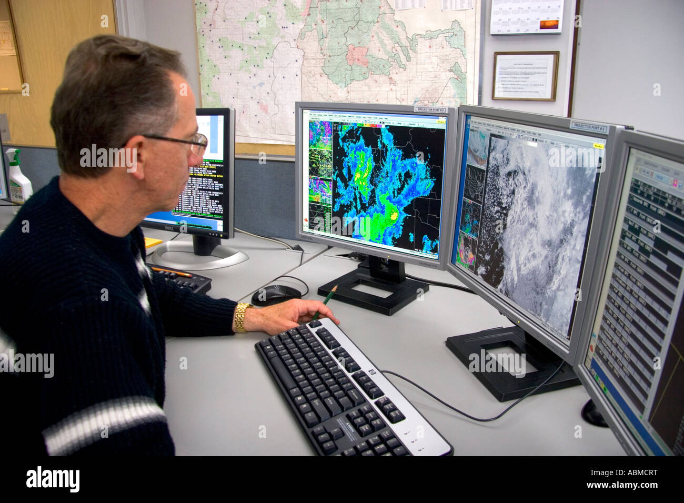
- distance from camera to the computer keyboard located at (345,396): 0.979 metres
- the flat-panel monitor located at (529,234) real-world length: 0.462 metres
